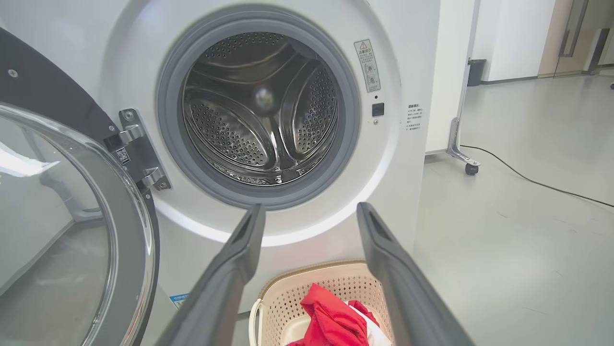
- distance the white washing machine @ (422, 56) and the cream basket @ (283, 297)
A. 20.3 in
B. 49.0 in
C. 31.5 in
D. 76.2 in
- A. 20.3 in
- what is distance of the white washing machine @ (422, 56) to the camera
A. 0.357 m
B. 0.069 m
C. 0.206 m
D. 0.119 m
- A. 0.357 m
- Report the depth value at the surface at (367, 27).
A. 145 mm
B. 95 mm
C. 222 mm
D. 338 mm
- D. 338 mm
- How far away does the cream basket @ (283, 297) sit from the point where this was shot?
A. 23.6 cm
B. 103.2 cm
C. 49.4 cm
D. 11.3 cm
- C. 49.4 cm
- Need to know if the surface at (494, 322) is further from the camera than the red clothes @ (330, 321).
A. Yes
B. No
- A. Yes
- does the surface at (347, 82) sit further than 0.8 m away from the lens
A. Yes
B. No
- B. No
